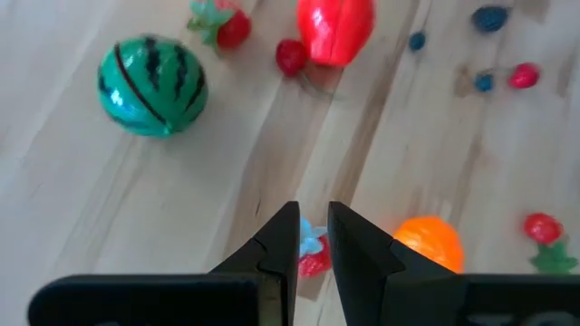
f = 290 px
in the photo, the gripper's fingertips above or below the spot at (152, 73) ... below
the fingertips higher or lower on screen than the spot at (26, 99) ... lower
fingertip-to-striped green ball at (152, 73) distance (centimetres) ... 12
